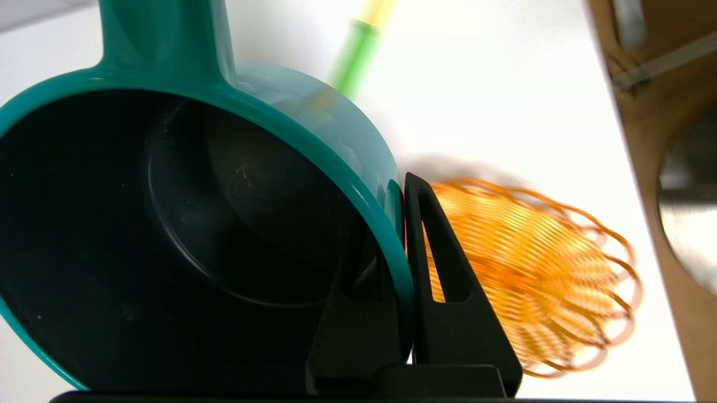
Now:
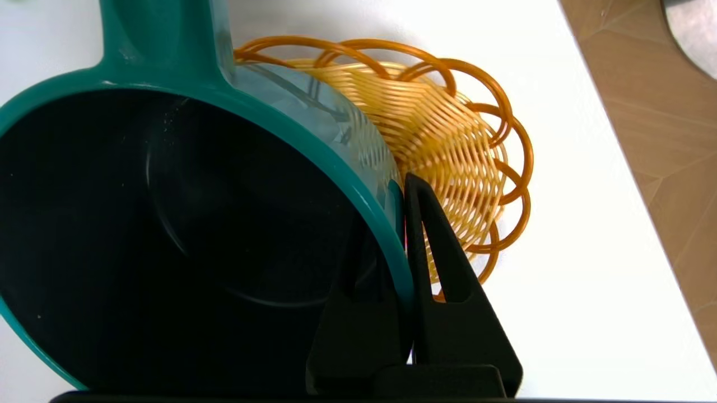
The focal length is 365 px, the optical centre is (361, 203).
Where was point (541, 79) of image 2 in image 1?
[618, 247]
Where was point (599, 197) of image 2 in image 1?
[645, 335]
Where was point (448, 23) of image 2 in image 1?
[567, 199]
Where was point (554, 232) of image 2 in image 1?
[611, 352]
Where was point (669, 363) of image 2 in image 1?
out of view
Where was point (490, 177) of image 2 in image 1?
[591, 301]
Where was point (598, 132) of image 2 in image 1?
[649, 290]
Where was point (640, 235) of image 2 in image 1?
[672, 371]
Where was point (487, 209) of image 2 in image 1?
[585, 321]
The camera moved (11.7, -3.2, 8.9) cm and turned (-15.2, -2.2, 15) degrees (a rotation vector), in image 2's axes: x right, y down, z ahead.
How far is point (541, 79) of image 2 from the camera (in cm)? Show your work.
Match in image 1: (618, 247)
Lens distortion: small
Without the rotation = (618, 247) rotated by (15.2, 2.2, -15) degrees = (637, 76)
Shift in x = 637 − 541 = 96 px
Pixels from centre = 637 − 361 = 276 px
Depth = (focal length × move right − pixels from centre × move ahead) ÷ shift = (365 × 11.7 − 276 × 8.9) ÷ 96 = (4270.5 − 2456.4) ÷ 96 = 1814.1 ÷ 96 = 18.9 cm
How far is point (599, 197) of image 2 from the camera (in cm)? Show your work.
Match in image 1: (645, 335)
Lens distortion: small
Without the rotation = (645, 335) rotated by (15.2, 2.2, -15) degrees = (671, 158)
Shift in x = 671 − 599 = 72 px
Pixels from centre = 671 − 361 = 310 px
Depth = (focal length × move right − pixels from centre × move ahead) ÷ shift = (365 × 11.7 − 310 × 8.9) ÷ 72 = (4270.5 − 2759) ÷ 72 = 1511.5 ÷ 72 = 21.0 cm
